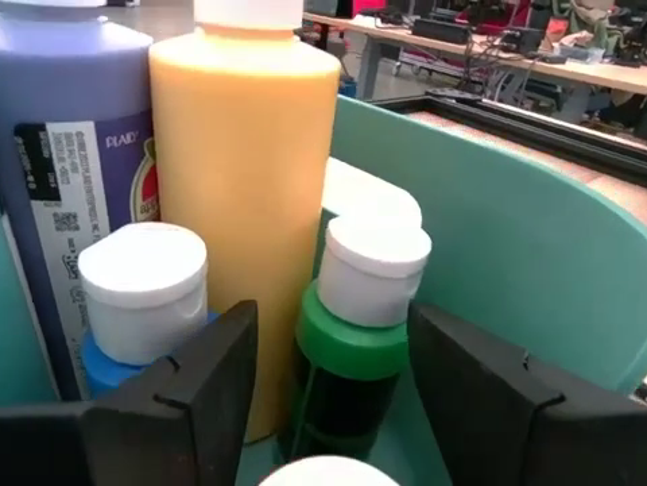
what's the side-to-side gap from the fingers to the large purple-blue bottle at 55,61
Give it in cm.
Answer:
About 6.1 centimeters left, I think.
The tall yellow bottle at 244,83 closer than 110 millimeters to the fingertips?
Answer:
Yep.
